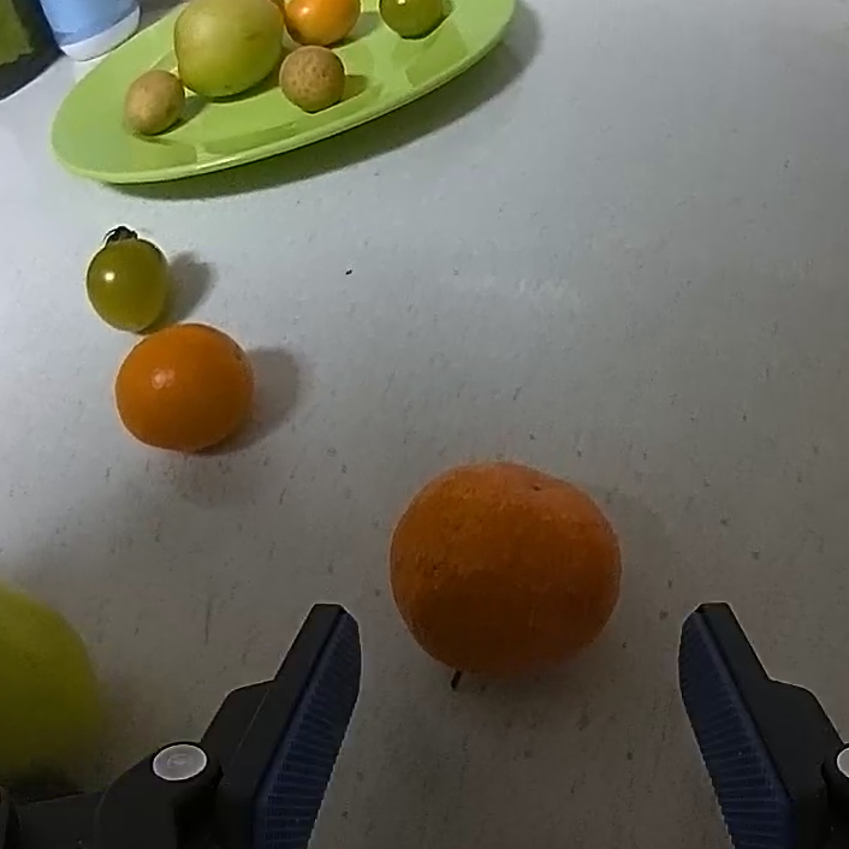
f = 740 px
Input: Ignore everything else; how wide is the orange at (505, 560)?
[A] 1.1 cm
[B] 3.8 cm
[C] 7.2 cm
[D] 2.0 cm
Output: B
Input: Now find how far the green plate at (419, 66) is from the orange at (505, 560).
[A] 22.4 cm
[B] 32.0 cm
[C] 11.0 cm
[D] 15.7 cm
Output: A
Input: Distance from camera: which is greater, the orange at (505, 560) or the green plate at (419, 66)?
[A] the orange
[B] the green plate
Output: B
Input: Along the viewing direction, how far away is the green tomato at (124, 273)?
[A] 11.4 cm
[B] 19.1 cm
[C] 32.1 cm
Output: B
